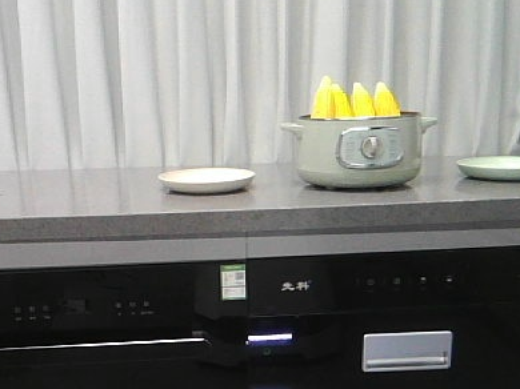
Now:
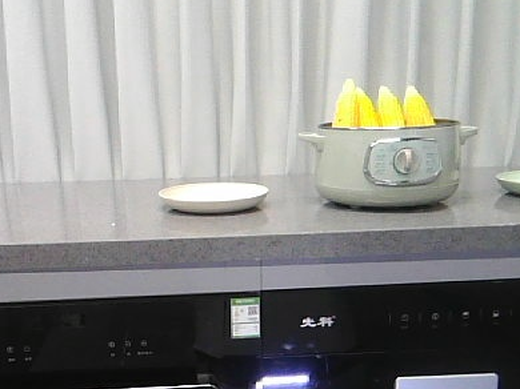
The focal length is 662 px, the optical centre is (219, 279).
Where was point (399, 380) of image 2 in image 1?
[366, 337]
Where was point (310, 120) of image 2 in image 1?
[295, 114]
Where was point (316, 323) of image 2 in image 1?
[295, 286]
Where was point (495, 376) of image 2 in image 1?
[450, 333]
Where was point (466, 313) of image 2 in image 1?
[423, 278]
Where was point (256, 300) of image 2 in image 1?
[242, 266]
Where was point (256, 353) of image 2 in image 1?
[244, 313]
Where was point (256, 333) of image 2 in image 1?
[243, 296]
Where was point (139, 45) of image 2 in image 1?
[141, 46]
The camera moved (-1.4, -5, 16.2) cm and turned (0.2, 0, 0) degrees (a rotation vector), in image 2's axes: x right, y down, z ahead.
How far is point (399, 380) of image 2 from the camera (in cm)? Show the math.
In image 1: (366, 337)
Lens distortion: small
With the camera's turn undone = (366, 337) rotated by (-0.2, 0, 0) degrees = (366, 339)
Parallax in y = 339 - 380 = -41 px
Pixels from centre = 339 - 279 = 60 px
Depth = (focal length · move down - pixels from centre · move ahead) / parallax = (662 · (-5) - 60 · 16.2) / (-41) = (-3310 - 972) / (-41) = -4282 / (-41) = 104.4 cm
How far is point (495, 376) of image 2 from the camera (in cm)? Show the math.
In image 1: (450, 333)
Lens distortion: small
With the camera's turn undone = (450, 333) rotated by (-0.2, 0, 0) degrees = (450, 335)
Parallax in x = 450 - 495 = -45 px
Pixels from centre = 450 - 219 = 231 px
Depth = (focal length · move right - pixels from centre · move ahead) / parallax = (662 · (-1.4) - 231 · 16.2) / (-45) = (-926.8 - 3742.2) / (-45) = -4669 / (-45) = 103.8 cm
